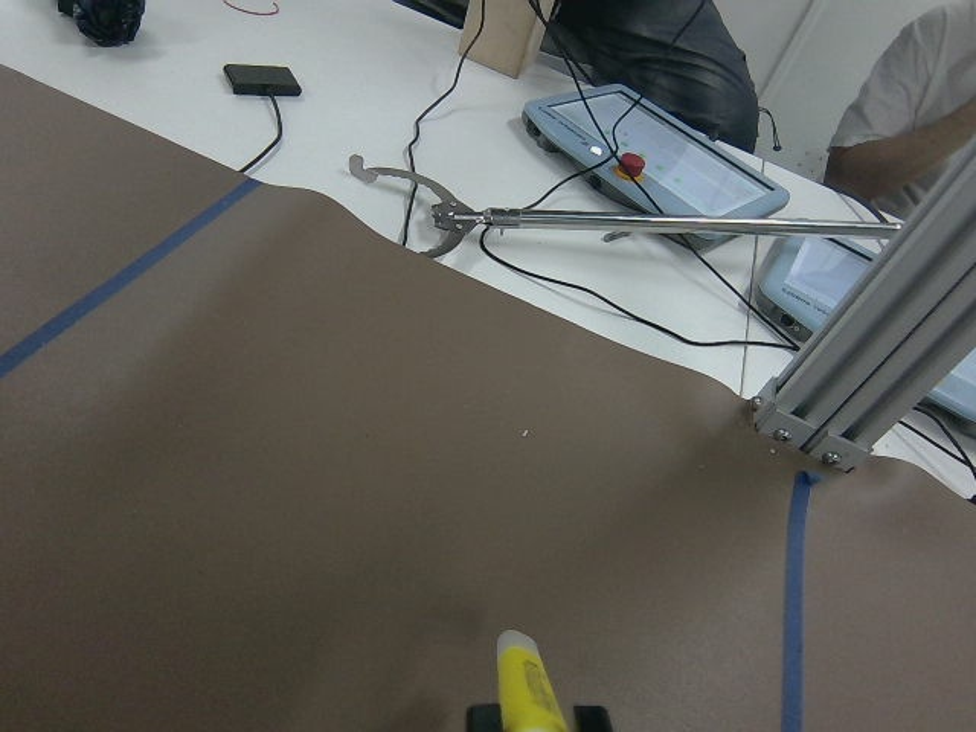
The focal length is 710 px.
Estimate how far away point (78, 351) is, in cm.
34.8
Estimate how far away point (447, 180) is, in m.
0.760
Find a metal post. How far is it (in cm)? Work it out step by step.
Pixel: (870, 343)
Edges: (862, 280), (961, 361)
Size in the image = sqrt((961 - 862)**2 + (361 - 280)**2) = 128 px
Physical size ~ 6.6 cm
Depth = focal length * physical size / size in the image = 710 * 6.6 / 128 = 36.6 cm
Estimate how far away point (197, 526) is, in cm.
30.3
